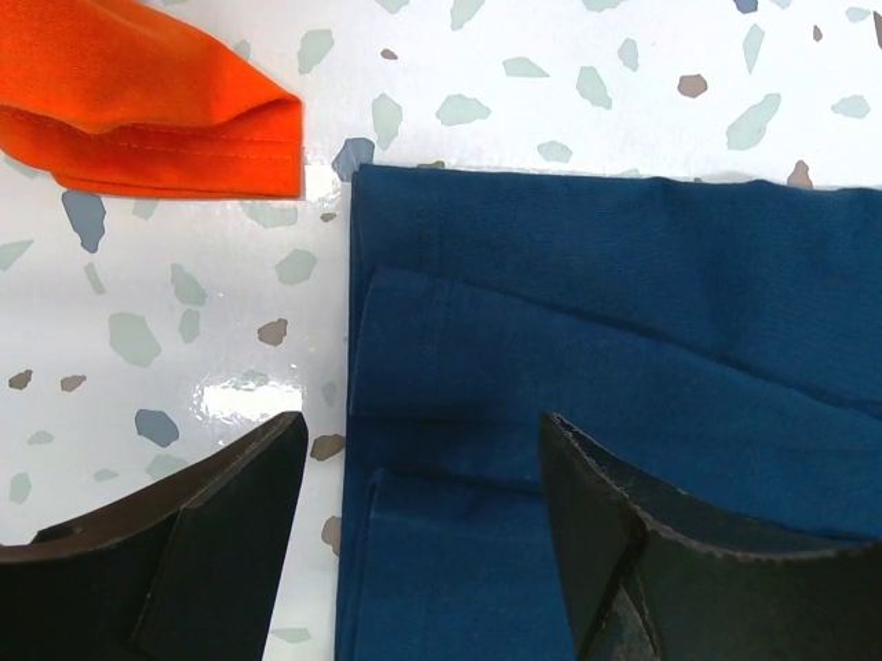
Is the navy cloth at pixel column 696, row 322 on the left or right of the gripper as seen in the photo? Right
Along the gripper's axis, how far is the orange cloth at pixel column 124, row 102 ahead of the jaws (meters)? 0.045 meters
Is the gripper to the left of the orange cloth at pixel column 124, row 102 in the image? No
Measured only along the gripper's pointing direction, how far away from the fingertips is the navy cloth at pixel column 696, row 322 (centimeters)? 4.6 centimeters
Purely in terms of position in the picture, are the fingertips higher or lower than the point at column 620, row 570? Higher
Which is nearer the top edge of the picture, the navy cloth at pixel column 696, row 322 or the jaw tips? The navy cloth at pixel column 696, row 322
